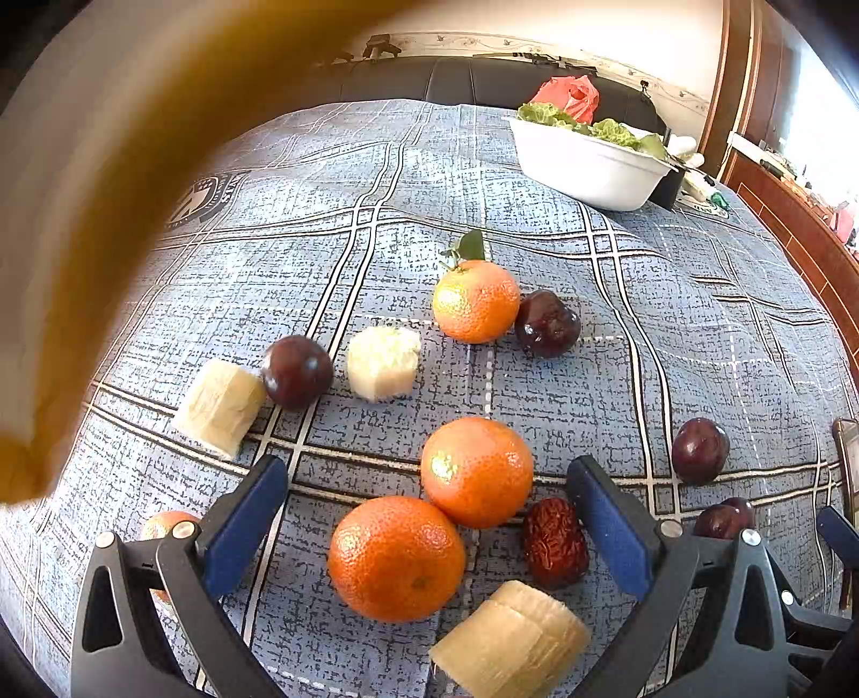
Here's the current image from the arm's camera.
Question: Could you tell me whether the dark plum @ [547, 326] would fit into a gap 1.2 cm wide?
1: No
2: Yes
Answer: 1

Question: Estimate the distance between the camera and the dark plum @ [547, 326].
1: 13.2 cm
2: 6.3 cm
Answer: 1

